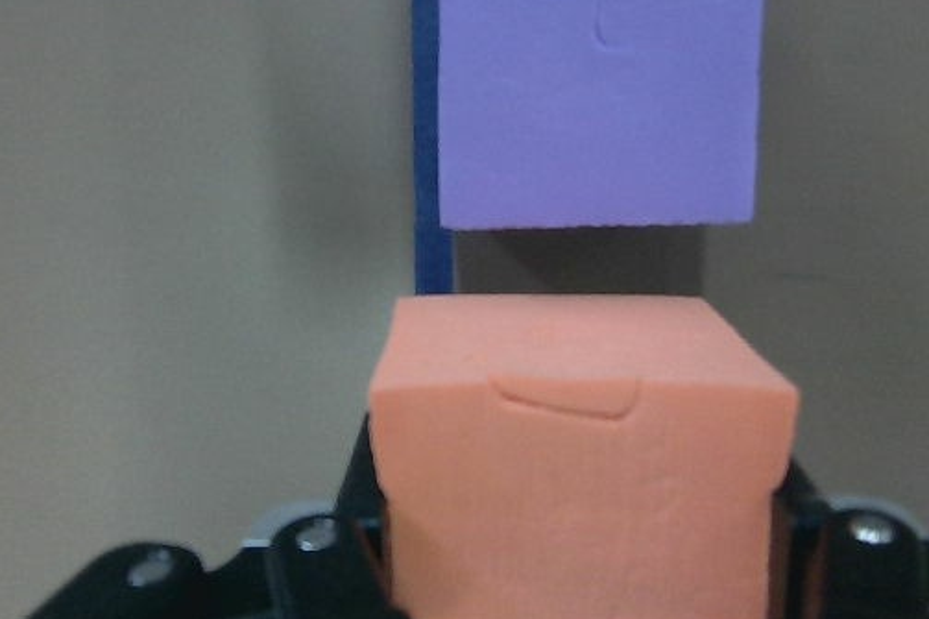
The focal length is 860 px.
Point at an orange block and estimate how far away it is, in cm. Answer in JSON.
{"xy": [580, 451], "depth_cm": 12.3}
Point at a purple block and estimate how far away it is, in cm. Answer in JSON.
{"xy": [601, 8], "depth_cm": 15.2}
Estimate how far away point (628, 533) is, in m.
0.12
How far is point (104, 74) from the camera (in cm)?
21.4
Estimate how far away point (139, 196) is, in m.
0.22
